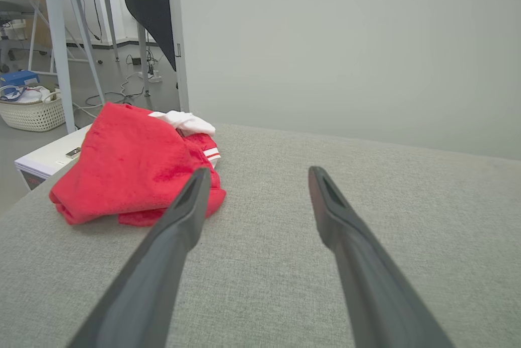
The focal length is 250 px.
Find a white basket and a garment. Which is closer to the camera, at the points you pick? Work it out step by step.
White basket: at (33, 116), depth ≈ 108.7 cm
Garment: at (138, 162), depth ≈ 25.2 cm
Compare the depths: 25.2 < 108.7
Answer: garment
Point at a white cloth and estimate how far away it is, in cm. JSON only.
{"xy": [185, 121], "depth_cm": 32.2}
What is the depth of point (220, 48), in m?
0.641
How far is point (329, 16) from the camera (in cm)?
55.0
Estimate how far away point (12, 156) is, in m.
0.982
